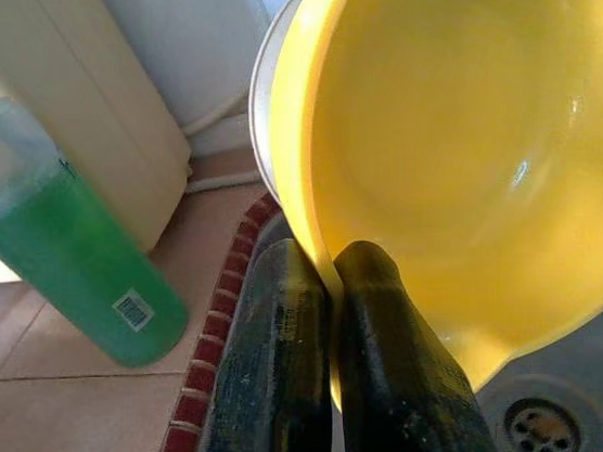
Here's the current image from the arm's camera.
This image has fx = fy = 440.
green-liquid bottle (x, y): 61,246
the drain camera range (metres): 0.33
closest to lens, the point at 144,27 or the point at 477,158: point at 477,158
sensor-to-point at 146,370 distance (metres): 0.28
